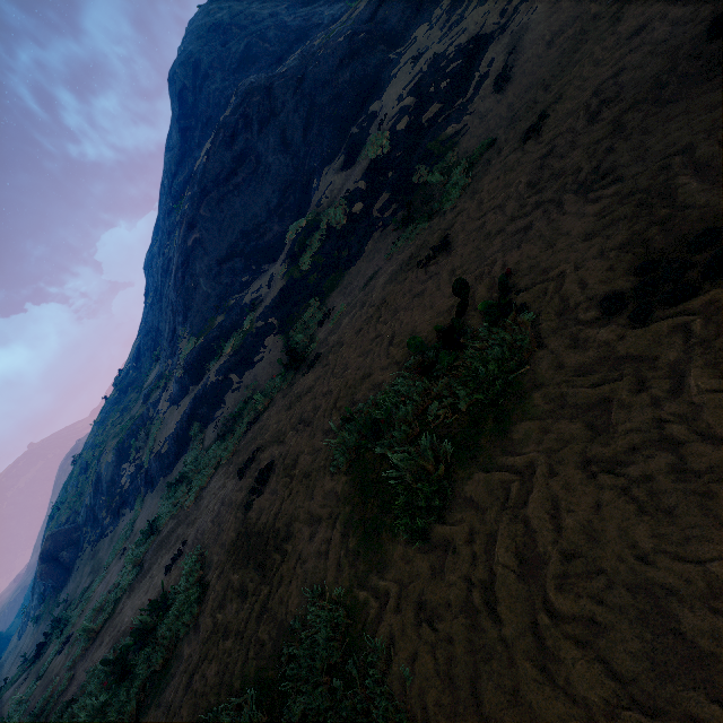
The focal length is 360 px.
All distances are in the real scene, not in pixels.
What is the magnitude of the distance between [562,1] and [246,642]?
531 inches

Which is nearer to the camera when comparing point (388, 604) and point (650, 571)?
point (650, 571)

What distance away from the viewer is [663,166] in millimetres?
3168

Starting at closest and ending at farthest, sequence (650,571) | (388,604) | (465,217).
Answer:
(650,571), (388,604), (465,217)

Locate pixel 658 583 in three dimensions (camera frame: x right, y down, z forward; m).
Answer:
(1.26, 0.94, 1.53)

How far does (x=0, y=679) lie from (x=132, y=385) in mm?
22678

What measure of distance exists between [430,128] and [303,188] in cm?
978

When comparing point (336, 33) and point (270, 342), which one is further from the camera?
point (336, 33)

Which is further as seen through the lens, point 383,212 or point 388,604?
point 383,212

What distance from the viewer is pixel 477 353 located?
3404 mm

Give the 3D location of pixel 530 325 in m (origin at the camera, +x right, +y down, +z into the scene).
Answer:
(1.53, -0.32, 3.28)

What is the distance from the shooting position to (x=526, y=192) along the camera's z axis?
5.20 meters

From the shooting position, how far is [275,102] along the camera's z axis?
19656 mm

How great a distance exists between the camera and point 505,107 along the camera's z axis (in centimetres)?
872

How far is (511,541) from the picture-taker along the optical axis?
2.14 meters

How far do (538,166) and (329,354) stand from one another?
5.37 metres

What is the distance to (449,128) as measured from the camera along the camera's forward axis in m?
10.6

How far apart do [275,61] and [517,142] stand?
28240mm

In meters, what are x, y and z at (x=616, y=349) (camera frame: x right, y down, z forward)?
(1.69, -0.08, 2.39)

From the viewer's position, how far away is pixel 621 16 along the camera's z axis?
6.16 m

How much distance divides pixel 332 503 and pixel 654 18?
815 centimetres

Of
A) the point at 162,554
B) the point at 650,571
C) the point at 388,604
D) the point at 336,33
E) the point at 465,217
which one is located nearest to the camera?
the point at 650,571

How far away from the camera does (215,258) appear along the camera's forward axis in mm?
20844
